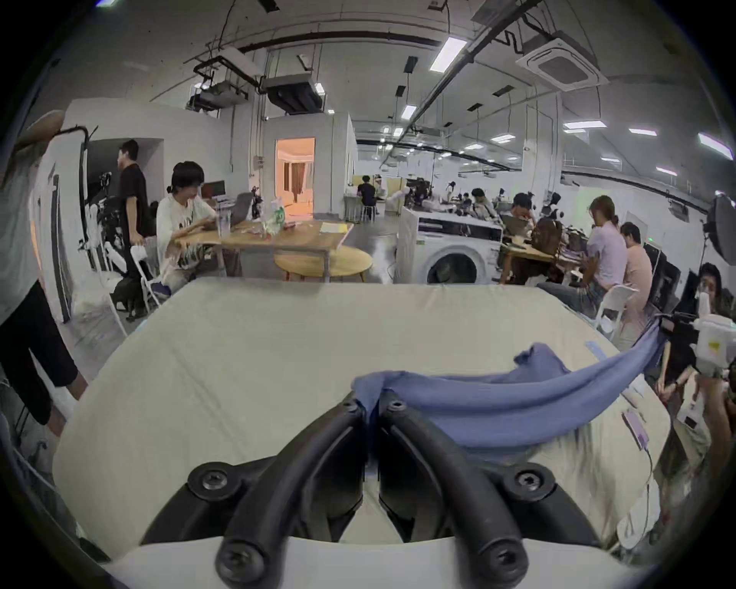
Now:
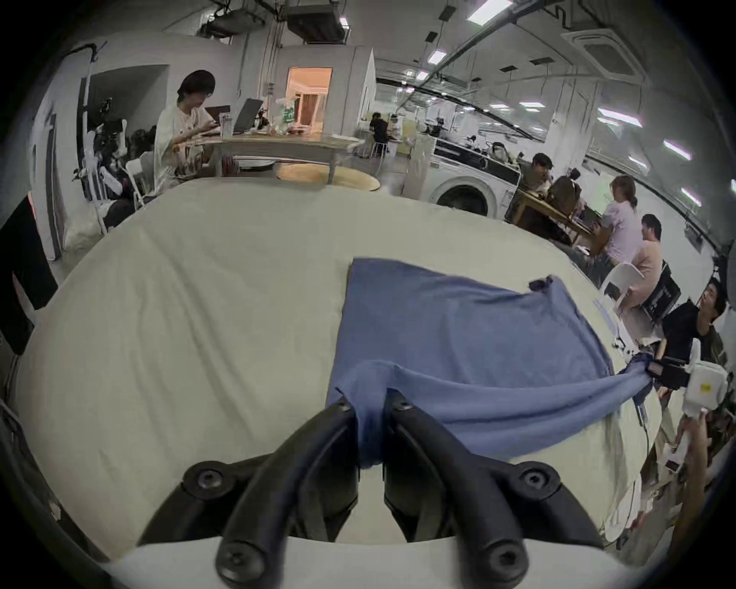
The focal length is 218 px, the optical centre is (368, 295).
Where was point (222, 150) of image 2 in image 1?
[221, 246]
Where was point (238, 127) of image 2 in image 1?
[235, 219]
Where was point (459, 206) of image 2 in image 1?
[448, 272]
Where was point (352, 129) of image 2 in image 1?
[340, 195]
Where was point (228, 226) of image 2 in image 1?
[243, 347]
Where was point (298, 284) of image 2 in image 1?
[314, 410]
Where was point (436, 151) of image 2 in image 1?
[420, 228]
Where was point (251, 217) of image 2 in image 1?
[262, 337]
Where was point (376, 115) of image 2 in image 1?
[362, 179]
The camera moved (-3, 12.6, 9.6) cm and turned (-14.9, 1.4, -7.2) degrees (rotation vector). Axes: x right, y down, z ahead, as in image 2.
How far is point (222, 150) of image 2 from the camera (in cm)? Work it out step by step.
Match in image 1: (221, 246)
Lens distortion: too large to triangulate
Depth by eye ≈ 91.0 cm
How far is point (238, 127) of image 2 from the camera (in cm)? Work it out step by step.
Match in image 1: (235, 219)
Lens distortion: too large to triangulate
Depth by eye ≈ 82.8 cm
